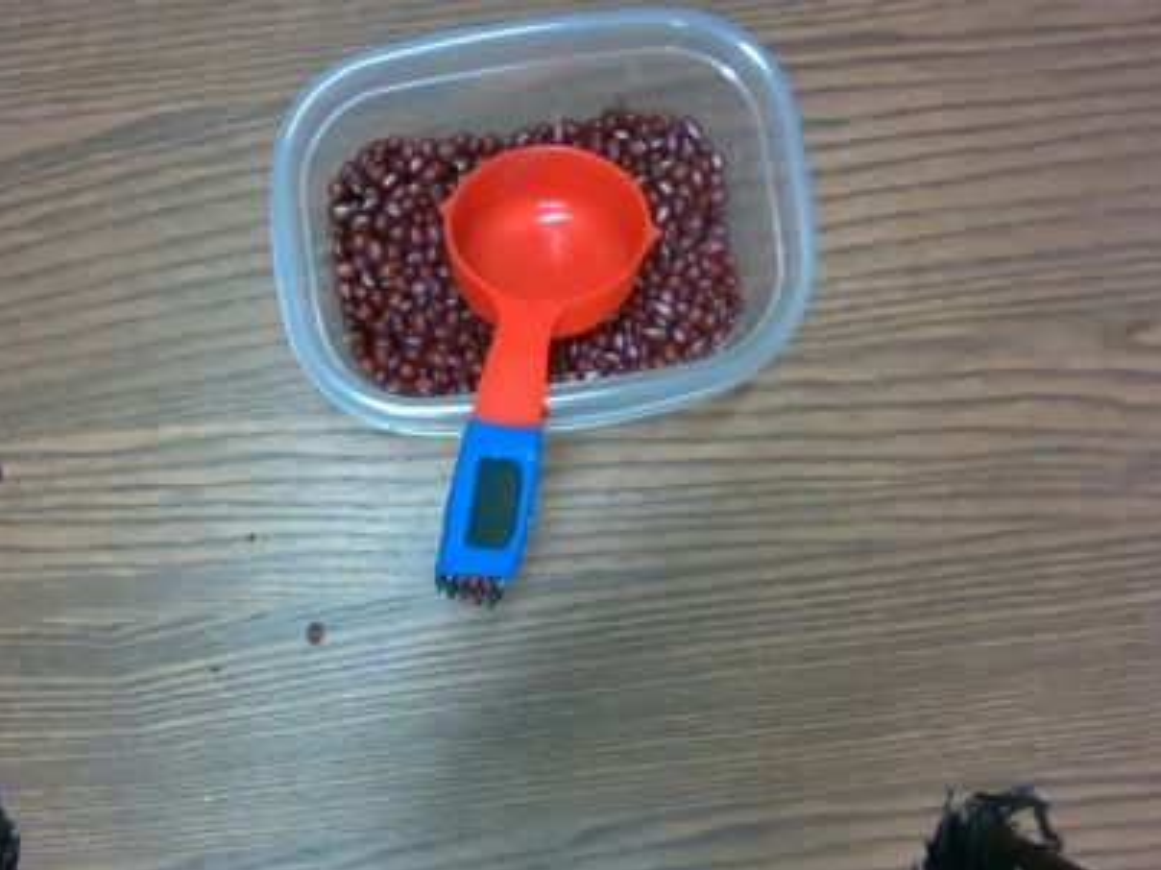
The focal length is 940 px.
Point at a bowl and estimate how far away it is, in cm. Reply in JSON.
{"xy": [496, 76], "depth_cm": 28.9}
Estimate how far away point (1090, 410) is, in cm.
34.6
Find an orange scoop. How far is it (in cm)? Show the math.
Position in the image: (548, 226)
Endpoints: (464, 296), (638, 270)
Apparent span = √((638 - 464)² + (296 - 270)²) = 176 px
Actual span ≈ 5.8 cm
Depth = focal length × actual span / apparent span = 940 × 5.8 / 176 = 31.0 cm
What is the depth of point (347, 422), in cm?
35.2
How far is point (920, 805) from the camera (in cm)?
34.6
